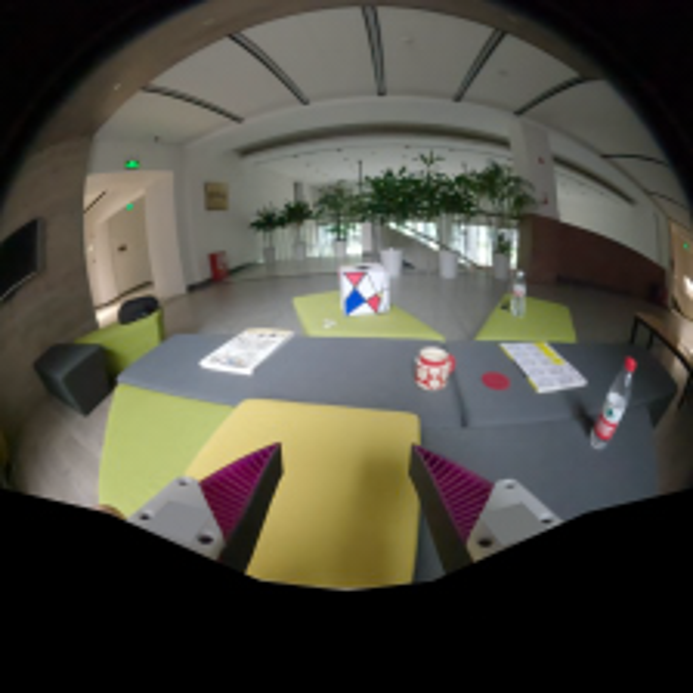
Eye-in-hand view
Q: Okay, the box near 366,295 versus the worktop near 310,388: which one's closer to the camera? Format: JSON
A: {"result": "worktop"}
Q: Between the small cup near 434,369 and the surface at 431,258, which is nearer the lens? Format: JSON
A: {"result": "small cup near 434,369"}
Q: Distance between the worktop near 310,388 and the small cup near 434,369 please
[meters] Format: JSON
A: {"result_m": 0.34}
